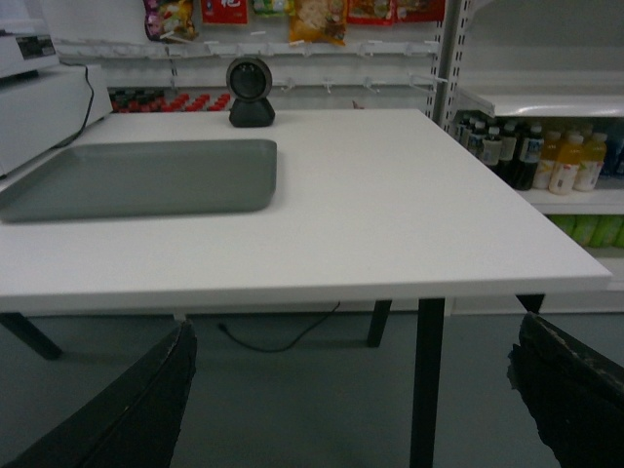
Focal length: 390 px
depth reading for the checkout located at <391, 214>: 0.48 m
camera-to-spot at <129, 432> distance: 0.07 m
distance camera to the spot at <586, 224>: 1.41 m
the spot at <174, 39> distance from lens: 1.24 m
